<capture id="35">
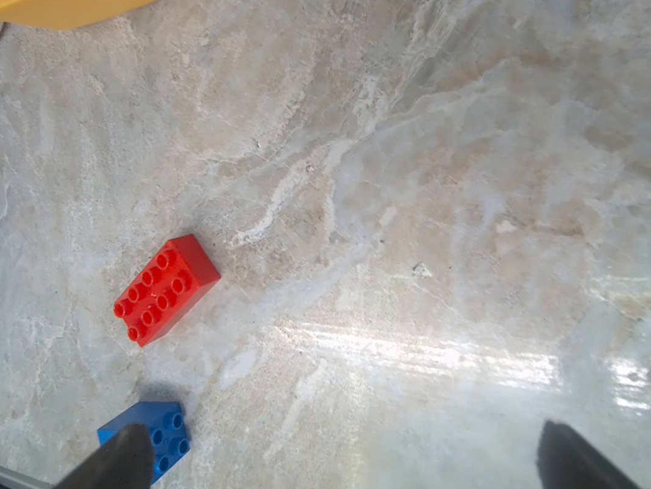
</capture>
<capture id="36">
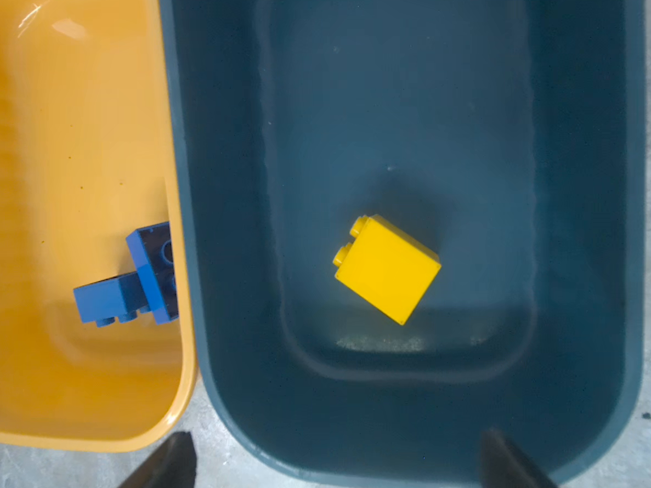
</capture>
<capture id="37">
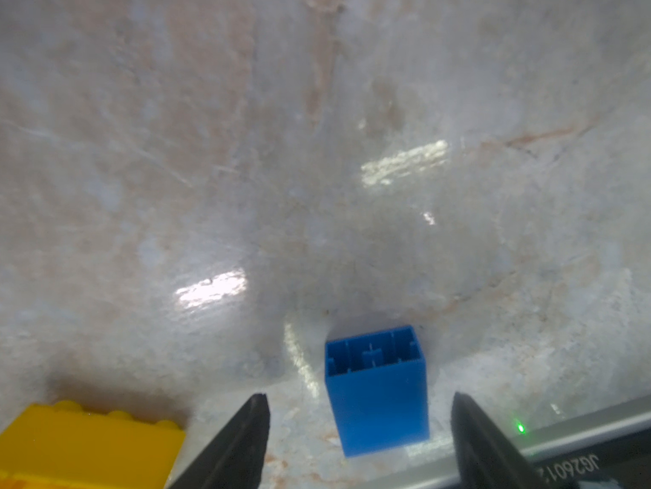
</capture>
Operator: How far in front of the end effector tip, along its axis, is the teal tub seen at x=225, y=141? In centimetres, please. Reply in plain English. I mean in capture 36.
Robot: Something like 11.3cm.
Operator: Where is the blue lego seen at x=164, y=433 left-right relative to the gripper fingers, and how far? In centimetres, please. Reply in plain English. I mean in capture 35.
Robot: Estimate: 11.0cm left.
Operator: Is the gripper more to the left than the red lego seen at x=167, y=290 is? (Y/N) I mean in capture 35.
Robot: N
